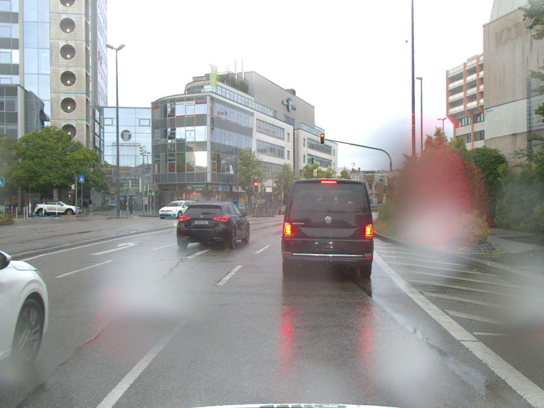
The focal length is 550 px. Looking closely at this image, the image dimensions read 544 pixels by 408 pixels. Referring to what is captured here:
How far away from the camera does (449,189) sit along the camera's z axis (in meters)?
17.9

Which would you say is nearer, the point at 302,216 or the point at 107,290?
the point at 107,290

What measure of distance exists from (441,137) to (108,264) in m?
11.6

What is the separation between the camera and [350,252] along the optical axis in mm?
10598

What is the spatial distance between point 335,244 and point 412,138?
22109mm

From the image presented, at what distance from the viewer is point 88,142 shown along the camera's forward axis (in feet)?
260

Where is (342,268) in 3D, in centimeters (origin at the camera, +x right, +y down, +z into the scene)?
(137, 118, 1062)

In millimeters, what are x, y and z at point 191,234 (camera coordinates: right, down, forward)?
(-2413, 860, 16465)

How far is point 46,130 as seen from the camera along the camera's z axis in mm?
71184

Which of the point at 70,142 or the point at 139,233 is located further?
the point at 70,142

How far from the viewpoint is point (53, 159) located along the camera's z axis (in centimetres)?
6860

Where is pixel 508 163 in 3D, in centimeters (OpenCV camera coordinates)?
(1283, -212, 2978)

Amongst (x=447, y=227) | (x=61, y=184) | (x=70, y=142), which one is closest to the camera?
(x=447, y=227)

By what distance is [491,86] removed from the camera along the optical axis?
31108 mm

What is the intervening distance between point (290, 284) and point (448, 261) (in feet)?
18.7

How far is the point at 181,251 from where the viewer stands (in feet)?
53.5

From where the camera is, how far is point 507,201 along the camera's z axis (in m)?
25.3

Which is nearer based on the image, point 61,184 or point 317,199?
point 317,199

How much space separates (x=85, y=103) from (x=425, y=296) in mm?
74947

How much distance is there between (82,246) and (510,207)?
62.6 feet

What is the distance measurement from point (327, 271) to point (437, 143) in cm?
970

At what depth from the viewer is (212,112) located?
262 ft

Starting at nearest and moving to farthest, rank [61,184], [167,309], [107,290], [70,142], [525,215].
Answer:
[167,309] < [107,290] < [525,215] < [61,184] < [70,142]
